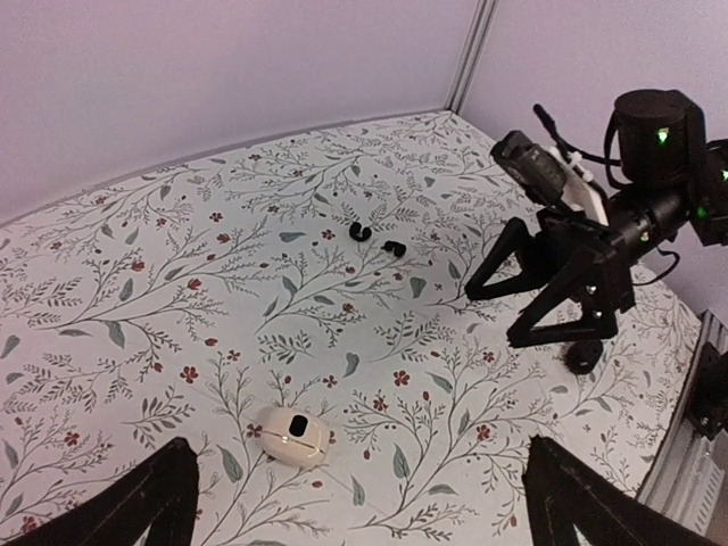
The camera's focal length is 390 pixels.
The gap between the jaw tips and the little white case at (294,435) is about 209 mm.
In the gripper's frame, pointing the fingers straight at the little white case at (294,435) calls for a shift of 53 mm to the left and 151 mm down.
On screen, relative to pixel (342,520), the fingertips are higher.
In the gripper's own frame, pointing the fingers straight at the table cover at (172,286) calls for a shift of 201 mm to the left and 93 mm down.
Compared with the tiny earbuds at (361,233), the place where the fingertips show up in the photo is lower.
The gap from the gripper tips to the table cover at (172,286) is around 349 mm.
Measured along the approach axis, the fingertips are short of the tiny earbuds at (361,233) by 385 mm.
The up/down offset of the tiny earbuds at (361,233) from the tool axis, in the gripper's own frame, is 80 mm down.
